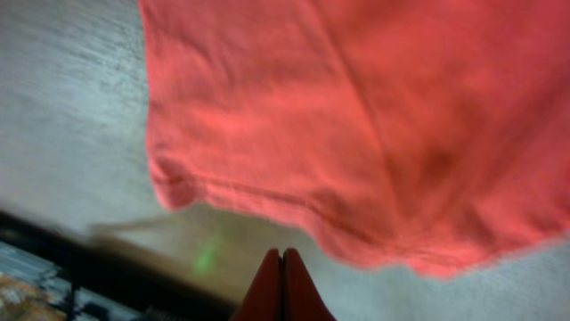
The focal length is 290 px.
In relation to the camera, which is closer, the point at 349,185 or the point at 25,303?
the point at 349,185

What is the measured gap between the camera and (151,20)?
0.120 meters

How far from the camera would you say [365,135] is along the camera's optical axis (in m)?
0.127

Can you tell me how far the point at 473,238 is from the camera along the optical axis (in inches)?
5.68

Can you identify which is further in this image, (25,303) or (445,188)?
(25,303)

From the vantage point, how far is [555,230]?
0.130 metres

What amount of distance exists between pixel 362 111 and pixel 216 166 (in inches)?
3.19

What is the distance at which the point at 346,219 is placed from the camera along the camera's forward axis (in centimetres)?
15.7

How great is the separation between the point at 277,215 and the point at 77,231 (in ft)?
0.573

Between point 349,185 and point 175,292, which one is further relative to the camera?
point 175,292

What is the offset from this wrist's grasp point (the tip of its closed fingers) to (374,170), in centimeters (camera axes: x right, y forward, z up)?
(4.2, 4.1, 2.9)

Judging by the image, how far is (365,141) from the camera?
12.9cm

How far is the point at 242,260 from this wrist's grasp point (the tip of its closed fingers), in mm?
114

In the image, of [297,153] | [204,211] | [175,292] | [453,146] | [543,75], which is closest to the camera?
[543,75]

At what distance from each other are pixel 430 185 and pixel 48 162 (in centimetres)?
23.1

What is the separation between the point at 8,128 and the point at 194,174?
0.127 m

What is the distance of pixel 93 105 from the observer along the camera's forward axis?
6.04 inches

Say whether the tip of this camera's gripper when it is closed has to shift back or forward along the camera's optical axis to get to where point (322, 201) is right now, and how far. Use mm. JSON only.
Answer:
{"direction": "forward", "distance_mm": 58}

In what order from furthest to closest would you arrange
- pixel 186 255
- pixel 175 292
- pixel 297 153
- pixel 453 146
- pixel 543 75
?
pixel 175 292
pixel 186 255
pixel 297 153
pixel 453 146
pixel 543 75

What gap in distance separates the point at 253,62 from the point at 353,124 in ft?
0.163

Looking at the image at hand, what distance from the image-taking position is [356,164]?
0.137 metres

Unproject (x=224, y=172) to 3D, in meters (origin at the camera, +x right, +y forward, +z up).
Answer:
(-0.033, 0.157, -0.006)

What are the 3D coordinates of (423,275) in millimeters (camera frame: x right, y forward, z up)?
(80, 168, -66)

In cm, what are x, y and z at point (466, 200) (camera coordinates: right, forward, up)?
(8.3, 13.3, -1.8)

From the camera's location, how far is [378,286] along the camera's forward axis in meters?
0.182

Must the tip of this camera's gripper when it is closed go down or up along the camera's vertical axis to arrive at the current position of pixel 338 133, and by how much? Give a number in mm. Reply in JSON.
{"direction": "up", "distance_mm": 46}

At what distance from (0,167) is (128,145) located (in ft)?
0.400
